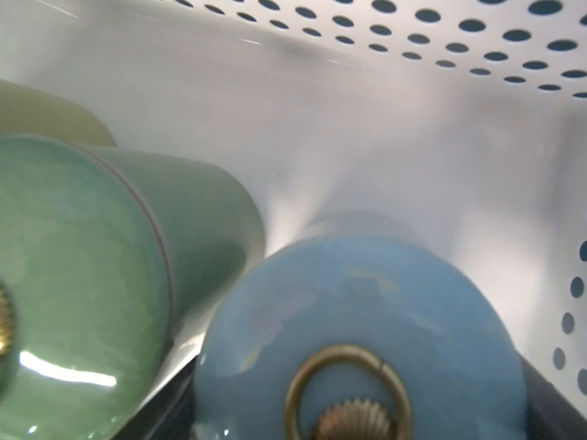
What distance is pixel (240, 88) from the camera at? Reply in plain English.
Measured from the camera, pixel (240, 88) is 15.8 cm away.
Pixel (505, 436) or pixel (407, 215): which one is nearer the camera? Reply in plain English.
Out of pixel (505, 436) and pixel (407, 215), closest to the camera is pixel (505, 436).
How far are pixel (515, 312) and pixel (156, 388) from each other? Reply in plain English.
The distance of pixel (515, 312) from pixel (156, 388) is about 15.5 cm.
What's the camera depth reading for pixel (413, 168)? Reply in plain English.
The distance from the camera to pixel (413, 168) is 14.5 cm.
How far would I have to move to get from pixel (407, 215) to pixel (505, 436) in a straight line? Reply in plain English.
Between pixel (407, 215) and pixel (505, 436), the distance is 9.5 cm.
